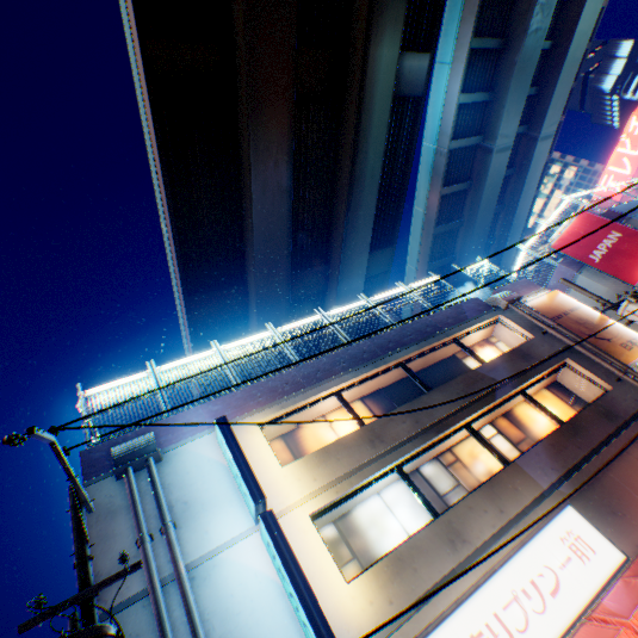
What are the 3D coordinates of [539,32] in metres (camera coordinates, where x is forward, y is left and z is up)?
(23.81, -14.42, 18.72)

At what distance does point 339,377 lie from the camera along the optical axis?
12833 mm

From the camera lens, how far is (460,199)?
3177cm

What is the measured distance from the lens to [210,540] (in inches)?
345

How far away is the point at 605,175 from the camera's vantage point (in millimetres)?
59617

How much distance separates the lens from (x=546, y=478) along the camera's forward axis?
10.4m

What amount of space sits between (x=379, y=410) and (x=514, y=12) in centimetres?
2723

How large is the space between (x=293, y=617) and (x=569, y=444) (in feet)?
29.0

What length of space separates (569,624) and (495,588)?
1.46 m

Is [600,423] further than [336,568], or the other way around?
[600,423]

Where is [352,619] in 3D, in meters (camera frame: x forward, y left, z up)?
(7.84, -0.66, -5.89)

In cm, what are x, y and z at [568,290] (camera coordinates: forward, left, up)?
(2009, -1326, 156)

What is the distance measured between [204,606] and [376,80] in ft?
78.7

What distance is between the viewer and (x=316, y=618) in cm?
706

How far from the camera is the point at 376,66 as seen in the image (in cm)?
2055

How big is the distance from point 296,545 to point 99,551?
4.20 meters

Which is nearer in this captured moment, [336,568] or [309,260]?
[336,568]

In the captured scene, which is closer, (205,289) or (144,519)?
(144,519)

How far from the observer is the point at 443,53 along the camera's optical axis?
980 inches

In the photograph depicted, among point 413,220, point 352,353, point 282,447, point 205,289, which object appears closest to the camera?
point 282,447

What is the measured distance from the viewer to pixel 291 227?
23.7m

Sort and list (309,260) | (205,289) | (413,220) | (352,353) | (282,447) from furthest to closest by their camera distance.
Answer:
(413,220)
(309,260)
(205,289)
(352,353)
(282,447)

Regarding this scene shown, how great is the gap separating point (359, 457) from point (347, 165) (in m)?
18.9
